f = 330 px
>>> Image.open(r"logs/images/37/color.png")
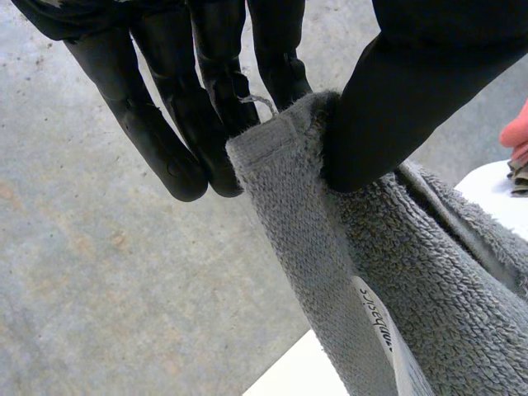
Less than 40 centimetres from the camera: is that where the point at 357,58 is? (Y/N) N
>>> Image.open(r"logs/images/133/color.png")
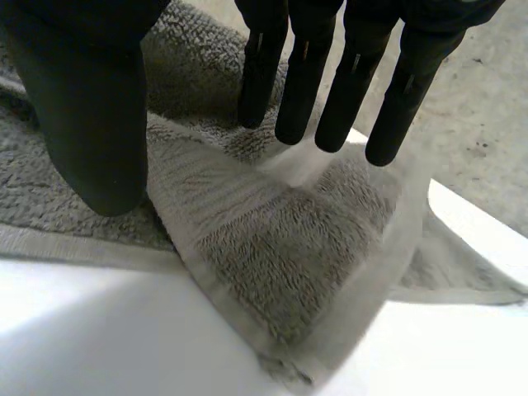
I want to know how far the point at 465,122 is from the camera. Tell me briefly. Close to 46.3 centimetres.
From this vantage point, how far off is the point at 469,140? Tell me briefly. Around 46.4 centimetres.
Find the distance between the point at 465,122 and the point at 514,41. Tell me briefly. approx 11.1 centimetres
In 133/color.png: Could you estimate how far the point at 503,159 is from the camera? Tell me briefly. About 44.5 centimetres.
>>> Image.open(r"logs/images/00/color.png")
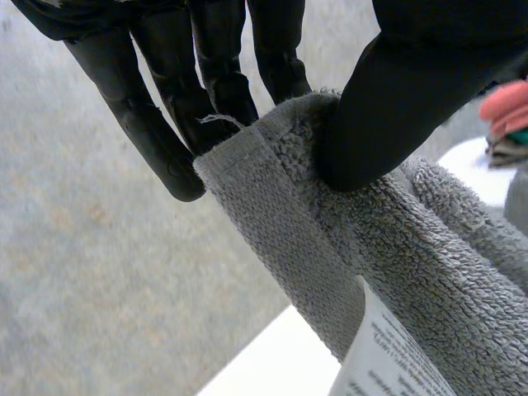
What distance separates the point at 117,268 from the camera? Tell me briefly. About 62.0 centimetres from the camera.
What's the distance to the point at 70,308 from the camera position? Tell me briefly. 58.8 centimetres from the camera.
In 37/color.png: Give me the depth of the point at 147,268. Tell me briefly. 63.9 centimetres from the camera.
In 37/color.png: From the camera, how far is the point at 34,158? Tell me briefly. Roughly 59.4 centimetres from the viewpoint.
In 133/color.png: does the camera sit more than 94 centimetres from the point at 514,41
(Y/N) N
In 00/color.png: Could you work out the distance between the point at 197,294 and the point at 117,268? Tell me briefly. Around 16.4 centimetres.
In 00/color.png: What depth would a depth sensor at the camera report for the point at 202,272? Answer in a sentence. It's about 67.7 centimetres away.
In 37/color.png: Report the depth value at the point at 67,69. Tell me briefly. 62.1 centimetres, roughly.
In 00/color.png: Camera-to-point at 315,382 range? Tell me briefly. Roughly 50.0 centimetres from the viewpoint.
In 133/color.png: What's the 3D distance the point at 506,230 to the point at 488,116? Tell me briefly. Just about 15.7 centimetres.
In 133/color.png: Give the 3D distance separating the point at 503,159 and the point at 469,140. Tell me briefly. Around 4.9 centimetres, point to point.
